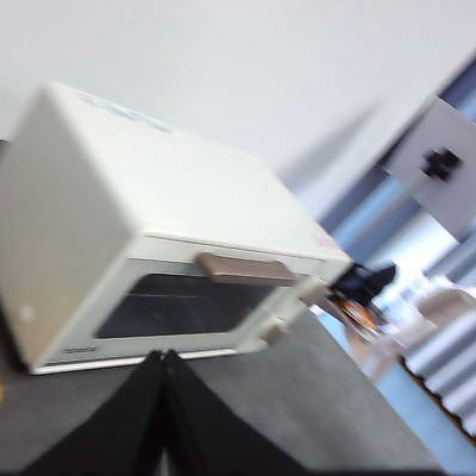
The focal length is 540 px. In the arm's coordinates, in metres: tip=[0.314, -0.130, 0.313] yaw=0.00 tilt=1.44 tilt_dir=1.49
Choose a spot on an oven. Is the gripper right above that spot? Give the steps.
Oven: pixel (131, 246)
Going straight down, the gripper lands: below the picture
Error right in the picture ≈ 0.036 m
Error up in the picture ≈ 0.267 m
Picture right, in the arm's axes = (cos(yaw), sin(yaw)) = (cos(0.00), sin(0.00)) = (1.000, 0.000)
Picture up, in the arm's axes = (-sin(yaw), cos(yaw)) = (0.000, 1.000)
Move = error right × picture right + error up × picture up = 0.036 × (1.000, 0.000) + 0.267 × (0.000, 1.000) = (0.036, 0.267) m
Target = tip + move = (0.314, -0.130) + (0.036, 0.267) = (0.350, 0.137) m
Distance to move = √(0.036² + 0.267²) = 0.269 m
Lined up (within 0.02 m)? 0.269 ≥ 0.02, so no
